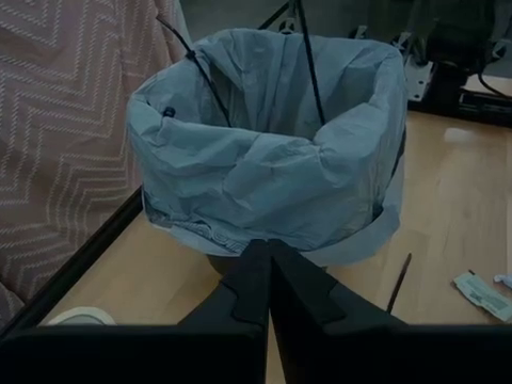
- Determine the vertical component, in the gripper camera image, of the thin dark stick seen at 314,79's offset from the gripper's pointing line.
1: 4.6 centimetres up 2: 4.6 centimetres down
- 1: 4.6 centimetres up
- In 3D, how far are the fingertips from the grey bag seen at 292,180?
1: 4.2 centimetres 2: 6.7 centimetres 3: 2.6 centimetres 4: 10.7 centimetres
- 4: 10.7 centimetres
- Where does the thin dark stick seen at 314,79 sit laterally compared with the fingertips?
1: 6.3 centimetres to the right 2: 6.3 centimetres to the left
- 1: 6.3 centimetres to the right
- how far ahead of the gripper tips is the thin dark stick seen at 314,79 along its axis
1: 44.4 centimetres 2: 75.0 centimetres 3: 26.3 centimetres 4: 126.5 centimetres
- 3: 26.3 centimetres
